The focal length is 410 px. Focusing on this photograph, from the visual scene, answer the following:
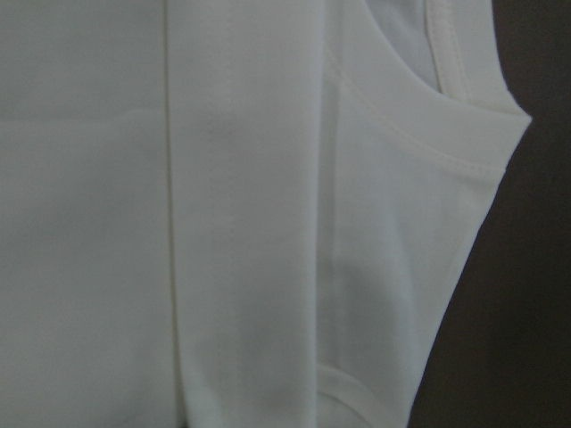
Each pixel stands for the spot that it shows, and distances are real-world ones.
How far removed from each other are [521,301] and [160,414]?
0.495 feet

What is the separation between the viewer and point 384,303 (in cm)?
15.7

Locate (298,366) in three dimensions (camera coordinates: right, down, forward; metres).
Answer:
(0.004, 0.056, 0.150)

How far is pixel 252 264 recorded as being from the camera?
14.5cm

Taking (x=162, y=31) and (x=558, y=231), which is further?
(x=558, y=231)

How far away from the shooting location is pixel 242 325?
0.145 meters

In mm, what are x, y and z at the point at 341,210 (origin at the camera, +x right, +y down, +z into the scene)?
(20, -1, 151)

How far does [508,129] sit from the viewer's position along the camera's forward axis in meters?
0.162

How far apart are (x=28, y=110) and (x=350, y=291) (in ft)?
0.401

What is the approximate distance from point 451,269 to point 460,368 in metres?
0.043

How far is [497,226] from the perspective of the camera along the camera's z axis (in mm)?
170

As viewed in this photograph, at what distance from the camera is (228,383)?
14.6 cm

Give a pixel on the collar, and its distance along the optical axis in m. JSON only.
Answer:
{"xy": [442, 53], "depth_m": 0.156}

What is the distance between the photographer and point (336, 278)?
0.153 m

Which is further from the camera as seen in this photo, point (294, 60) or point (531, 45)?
point (531, 45)

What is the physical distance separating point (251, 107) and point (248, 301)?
0.067 m

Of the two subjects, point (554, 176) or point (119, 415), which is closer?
point (119, 415)

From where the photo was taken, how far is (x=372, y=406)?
0.160 m
